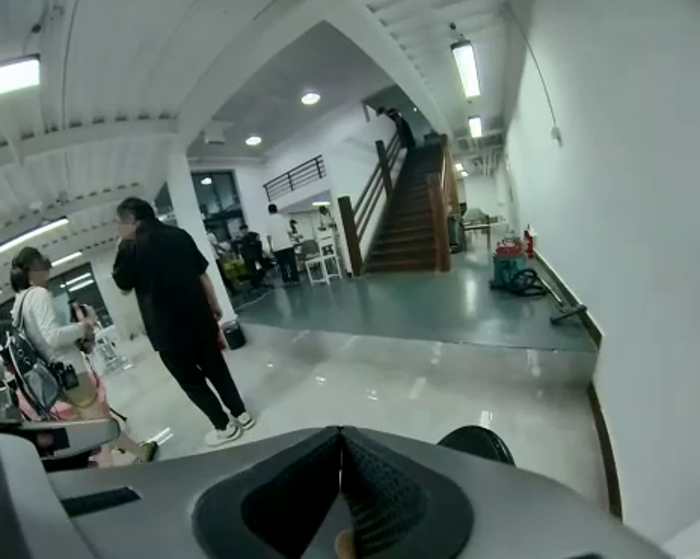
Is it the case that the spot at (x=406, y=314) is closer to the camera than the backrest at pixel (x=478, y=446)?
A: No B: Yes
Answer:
A
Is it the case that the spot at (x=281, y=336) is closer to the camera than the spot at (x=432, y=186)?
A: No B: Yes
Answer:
B
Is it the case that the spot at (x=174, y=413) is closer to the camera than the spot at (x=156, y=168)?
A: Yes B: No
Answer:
A
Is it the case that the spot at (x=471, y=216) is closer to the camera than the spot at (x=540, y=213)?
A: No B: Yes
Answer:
A
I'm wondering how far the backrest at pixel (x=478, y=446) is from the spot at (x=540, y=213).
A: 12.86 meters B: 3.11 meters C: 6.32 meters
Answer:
B
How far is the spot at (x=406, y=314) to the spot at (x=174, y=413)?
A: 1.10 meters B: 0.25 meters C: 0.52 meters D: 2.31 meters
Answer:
D
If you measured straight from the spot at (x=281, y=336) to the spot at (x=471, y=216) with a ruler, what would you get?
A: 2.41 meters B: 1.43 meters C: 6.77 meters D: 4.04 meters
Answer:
D
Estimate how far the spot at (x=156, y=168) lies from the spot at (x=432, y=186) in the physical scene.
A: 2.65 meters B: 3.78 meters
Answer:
B
